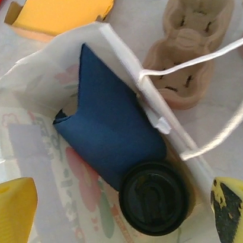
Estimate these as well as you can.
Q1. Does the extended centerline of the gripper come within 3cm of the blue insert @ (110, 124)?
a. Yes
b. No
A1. b.

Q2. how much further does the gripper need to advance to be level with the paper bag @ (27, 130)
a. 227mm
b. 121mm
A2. b.

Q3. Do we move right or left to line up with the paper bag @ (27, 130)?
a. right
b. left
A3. b.

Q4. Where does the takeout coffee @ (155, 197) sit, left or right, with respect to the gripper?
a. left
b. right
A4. b.

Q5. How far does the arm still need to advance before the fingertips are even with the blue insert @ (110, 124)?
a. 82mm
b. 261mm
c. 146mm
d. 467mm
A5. c.

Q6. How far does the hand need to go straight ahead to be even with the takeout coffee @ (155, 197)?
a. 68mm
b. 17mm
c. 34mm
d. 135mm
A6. d.

